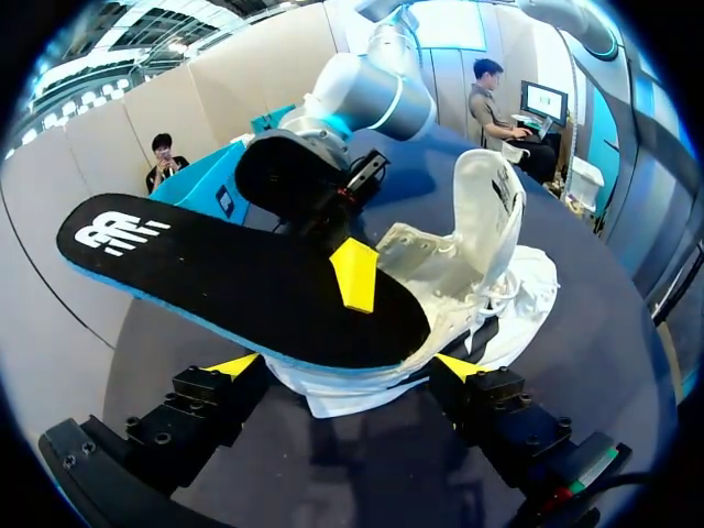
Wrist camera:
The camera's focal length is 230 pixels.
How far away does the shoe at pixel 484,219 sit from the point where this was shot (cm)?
13.0 cm
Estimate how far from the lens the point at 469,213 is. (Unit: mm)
139 mm
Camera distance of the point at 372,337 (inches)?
4.6 in
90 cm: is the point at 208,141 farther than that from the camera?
yes
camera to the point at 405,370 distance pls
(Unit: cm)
12.3 cm
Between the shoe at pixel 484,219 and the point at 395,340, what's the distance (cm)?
9.5 cm
